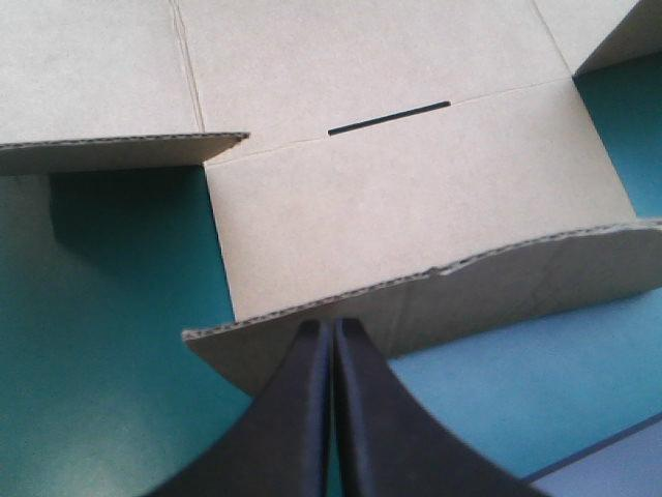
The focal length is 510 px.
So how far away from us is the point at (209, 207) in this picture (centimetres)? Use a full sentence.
The point at (209, 207) lies at roughly 23.4 cm from the camera.
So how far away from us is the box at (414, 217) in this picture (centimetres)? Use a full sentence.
The box at (414, 217) lies at roughly 23.1 cm from the camera.
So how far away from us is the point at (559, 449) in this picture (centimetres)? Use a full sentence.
The point at (559, 449) lies at roughly 20.1 cm from the camera.
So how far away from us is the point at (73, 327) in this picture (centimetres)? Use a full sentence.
The point at (73, 327) lies at roughly 21.8 cm from the camera.
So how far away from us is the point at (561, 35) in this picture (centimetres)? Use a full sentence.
The point at (561, 35) lies at roughly 26.1 cm from the camera.
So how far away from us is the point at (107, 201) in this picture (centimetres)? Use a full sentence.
The point at (107, 201) lies at roughly 23.6 cm from the camera.
